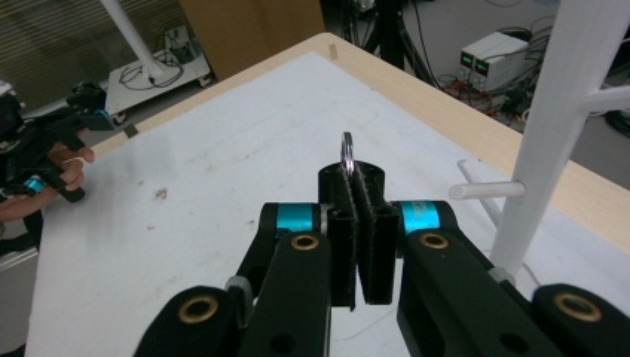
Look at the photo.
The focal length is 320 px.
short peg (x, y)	column 488, row 191
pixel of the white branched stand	column 546, row 127
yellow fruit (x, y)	yellow fruit not visible
